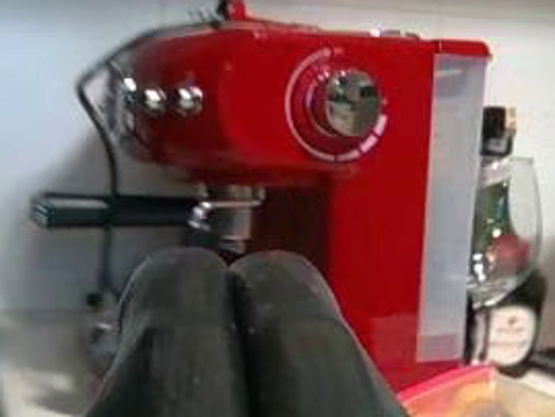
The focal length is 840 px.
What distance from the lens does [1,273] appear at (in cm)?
72.1

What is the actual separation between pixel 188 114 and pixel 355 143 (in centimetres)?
11.5

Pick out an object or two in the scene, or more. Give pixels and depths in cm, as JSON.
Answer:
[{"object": "wall", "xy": [9, 102], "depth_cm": 71.5}, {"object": "red coffee machine", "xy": [310, 193], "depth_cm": 60.4}]

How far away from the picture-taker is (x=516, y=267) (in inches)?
29.43

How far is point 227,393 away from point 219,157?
1.608ft

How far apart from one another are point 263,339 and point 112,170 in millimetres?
556

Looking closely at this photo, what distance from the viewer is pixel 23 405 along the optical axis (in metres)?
0.613

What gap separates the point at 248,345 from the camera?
0.076 m

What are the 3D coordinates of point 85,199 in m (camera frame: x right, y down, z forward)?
(-0.142, -0.007, 0.606)

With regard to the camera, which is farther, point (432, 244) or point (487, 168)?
point (487, 168)

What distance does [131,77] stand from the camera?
596 millimetres

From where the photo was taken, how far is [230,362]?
7.1 centimetres

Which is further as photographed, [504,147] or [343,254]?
[504,147]

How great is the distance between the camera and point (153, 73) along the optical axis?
57.7 cm

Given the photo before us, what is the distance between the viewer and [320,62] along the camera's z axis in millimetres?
561

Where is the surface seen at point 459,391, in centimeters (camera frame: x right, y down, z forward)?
(10.4, 10.7, 50.9)

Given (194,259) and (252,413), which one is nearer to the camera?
(252,413)

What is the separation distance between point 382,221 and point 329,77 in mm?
109
